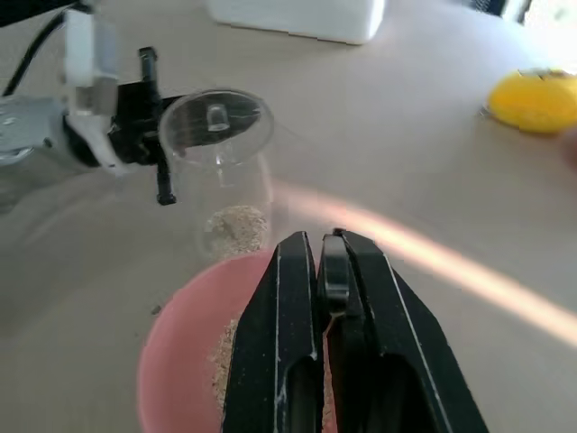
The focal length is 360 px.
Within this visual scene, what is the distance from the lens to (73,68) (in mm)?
191

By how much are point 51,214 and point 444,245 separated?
0.34m

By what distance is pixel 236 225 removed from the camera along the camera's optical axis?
30.2 centimetres

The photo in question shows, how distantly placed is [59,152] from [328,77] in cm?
32.2

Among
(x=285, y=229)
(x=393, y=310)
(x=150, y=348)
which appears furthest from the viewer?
(x=285, y=229)

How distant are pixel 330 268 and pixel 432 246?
24.8 centimetres

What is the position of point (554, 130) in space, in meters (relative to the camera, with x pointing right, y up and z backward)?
(0.262, 0.083, -0.344)

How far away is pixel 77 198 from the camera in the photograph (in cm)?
32.7

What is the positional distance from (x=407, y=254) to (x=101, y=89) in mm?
243

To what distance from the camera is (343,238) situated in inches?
3.29

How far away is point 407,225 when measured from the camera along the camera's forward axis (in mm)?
303

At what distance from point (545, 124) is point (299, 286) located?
381 millimetres

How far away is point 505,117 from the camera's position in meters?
0.36

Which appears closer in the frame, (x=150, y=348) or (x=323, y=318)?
(x=323, y=318)

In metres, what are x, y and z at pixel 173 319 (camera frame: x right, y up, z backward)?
(-0.065, -0.060, -0.206)

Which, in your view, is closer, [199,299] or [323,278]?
[323,278]

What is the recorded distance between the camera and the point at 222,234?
0.972 feet

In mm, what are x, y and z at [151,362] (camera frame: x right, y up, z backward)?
(-70, -77, -186)

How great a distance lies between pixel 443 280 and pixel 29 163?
12.09 inches

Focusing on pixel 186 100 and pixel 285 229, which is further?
pixel 285 229

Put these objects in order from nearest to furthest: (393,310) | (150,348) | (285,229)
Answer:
(393,310) < (150,348) < (285,229)

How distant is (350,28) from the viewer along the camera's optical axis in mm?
455

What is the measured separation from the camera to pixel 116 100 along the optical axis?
23.7cm
